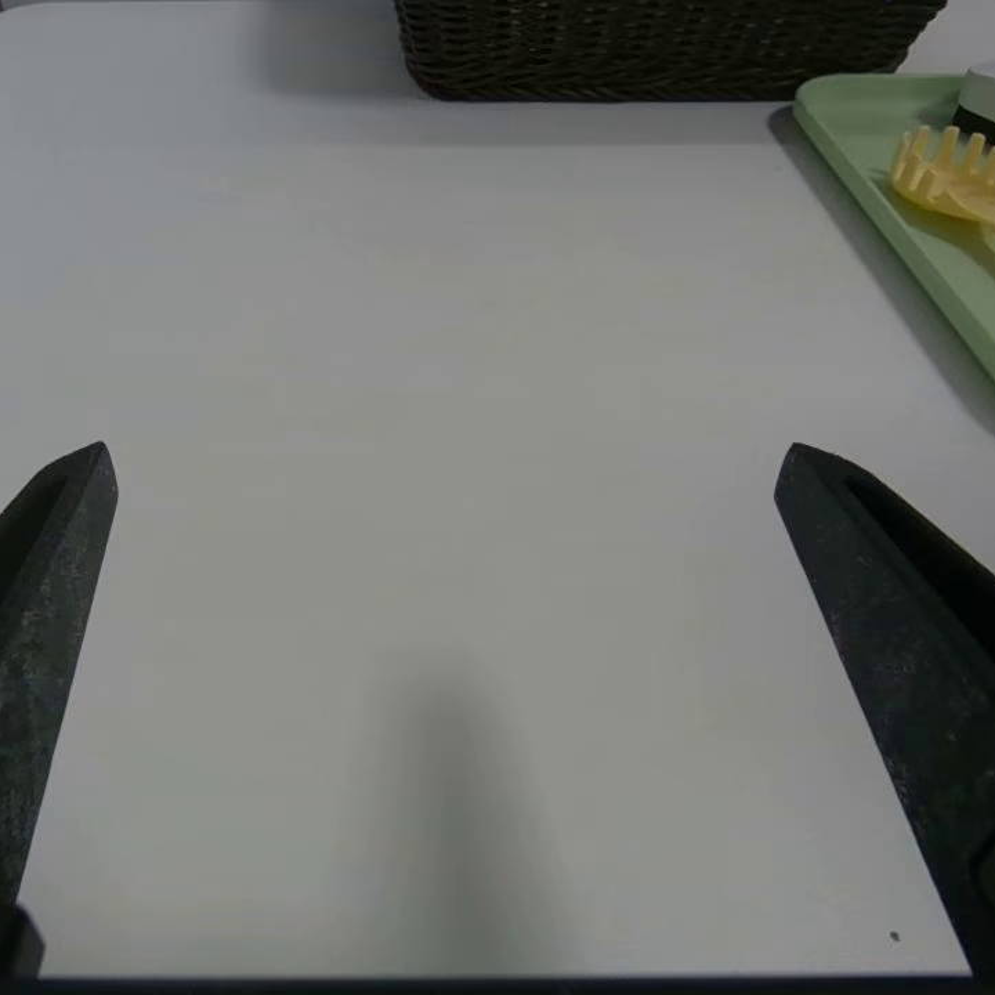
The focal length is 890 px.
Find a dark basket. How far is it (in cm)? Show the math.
Pixel: (494, 50)
Opposite edges: (405, 50), (907, 50)
Size in the image = 907 - 405 = 502 px
Real size ≈ 23.6 cm
Distance = focal length × real size / size in the image = 890 × 23.6 / 502 = 41.8 cm
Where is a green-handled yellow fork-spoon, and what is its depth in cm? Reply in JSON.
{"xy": [961, 188], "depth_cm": 33.7}
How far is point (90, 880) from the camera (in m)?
0.179
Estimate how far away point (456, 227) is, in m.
0.349
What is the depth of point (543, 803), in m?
0.188
